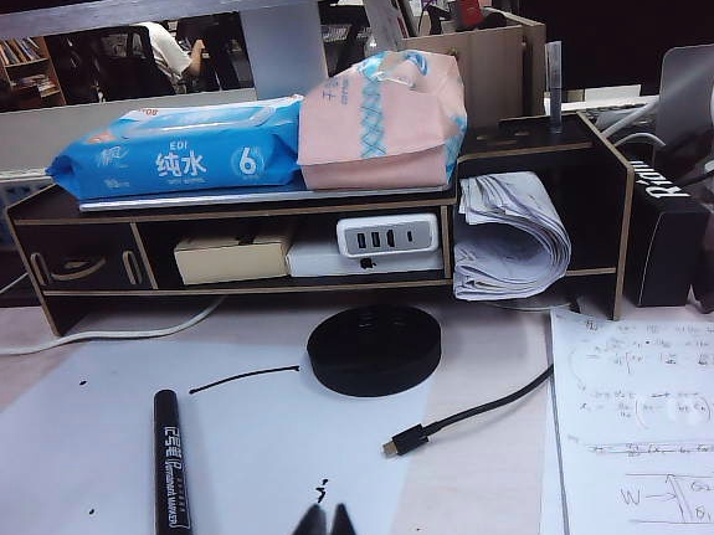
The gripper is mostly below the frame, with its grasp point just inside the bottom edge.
From the fingertips, how far forward (along the gripper axis) is the marker at pixel (170, 474) in centimetres?
15.2

In this image, is the round black puck at pixel (374, 349) less than 20 cm from the tips of the fingers? (Y/N)
N

Can you see if the marker at pixel (170, 474) is left of the fingertips? (Y/N)
Y

